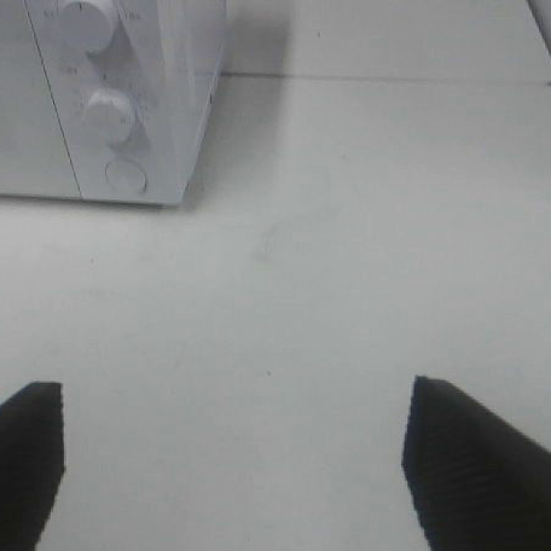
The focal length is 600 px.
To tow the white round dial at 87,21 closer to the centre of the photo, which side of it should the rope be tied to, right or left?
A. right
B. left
A.
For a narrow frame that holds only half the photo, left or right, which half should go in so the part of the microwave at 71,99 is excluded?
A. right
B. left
A.
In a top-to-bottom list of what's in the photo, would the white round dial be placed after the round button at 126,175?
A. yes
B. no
B.
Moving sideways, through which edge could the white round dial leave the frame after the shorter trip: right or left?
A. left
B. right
A.
